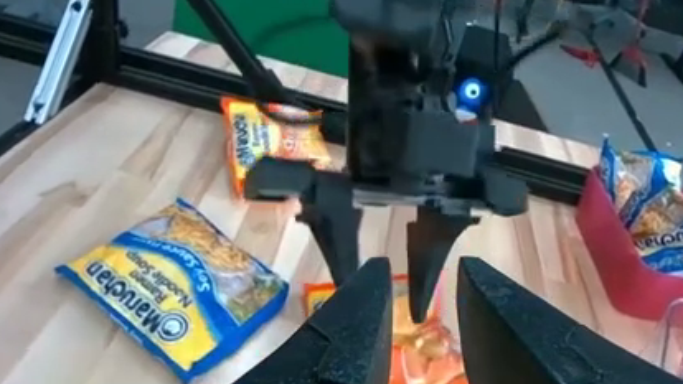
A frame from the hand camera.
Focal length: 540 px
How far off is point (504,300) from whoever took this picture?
In this image, the depth of point (504,300) is roughly 8.2 cm.
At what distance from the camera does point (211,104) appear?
The distance between the camera and point (211,104) comes out to 66.2 cm.
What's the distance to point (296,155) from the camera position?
From where the picture was taken, point (296,155) is about 57.0 cm away.
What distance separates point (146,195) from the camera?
The depth at point (146,195) is 51.9 cm.
